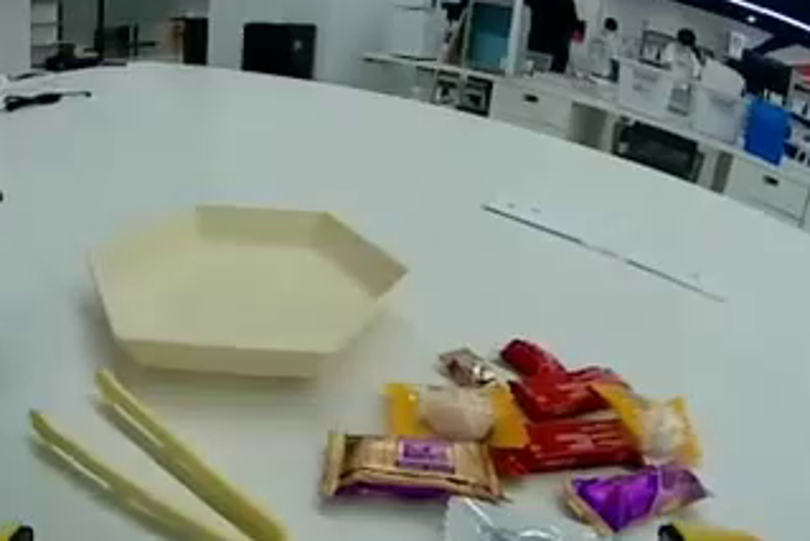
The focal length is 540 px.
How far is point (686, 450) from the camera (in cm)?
25.9
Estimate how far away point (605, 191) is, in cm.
74.5
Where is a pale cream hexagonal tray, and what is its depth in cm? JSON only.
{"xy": [209, 290], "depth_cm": 37.1}
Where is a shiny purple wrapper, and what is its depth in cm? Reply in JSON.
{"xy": [608, 501], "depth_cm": 22.0}
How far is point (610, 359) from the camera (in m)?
0.352
